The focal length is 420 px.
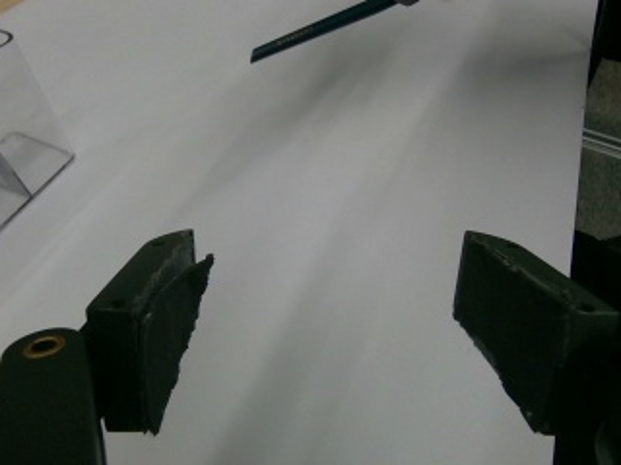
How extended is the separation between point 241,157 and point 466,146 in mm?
161

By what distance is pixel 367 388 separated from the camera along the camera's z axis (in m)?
0.206

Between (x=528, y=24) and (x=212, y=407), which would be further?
(x=528, y=24)

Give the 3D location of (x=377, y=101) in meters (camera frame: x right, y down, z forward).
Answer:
(0.052, -0.102, 0.330)

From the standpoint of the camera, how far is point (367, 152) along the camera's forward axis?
298 mm

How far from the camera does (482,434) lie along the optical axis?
197mm

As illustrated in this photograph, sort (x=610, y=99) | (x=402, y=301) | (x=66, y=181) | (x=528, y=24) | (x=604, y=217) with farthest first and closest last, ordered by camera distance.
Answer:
(x=610, y=99)
(x=604, y=217)
(x=528, y=24)
(x=66, y=181)
(x=402, y=301)

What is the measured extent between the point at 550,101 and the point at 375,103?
0.143 m

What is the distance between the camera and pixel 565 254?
260 mm

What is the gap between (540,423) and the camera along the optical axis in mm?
74

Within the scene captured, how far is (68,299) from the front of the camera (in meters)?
0.220

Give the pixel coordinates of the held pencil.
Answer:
(315, 28)

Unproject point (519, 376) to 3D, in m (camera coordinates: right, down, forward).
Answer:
(0.039, 0.027, 0.080)

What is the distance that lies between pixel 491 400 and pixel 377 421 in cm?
5.8

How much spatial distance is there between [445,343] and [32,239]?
24.1 cm

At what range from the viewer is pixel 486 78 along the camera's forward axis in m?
0.356

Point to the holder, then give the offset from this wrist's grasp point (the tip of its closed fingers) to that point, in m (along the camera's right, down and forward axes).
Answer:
[6, 161], offset (-0.176, -0.047, 0.114)

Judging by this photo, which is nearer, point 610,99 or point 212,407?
point 212,407

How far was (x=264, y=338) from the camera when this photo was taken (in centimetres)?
21.6
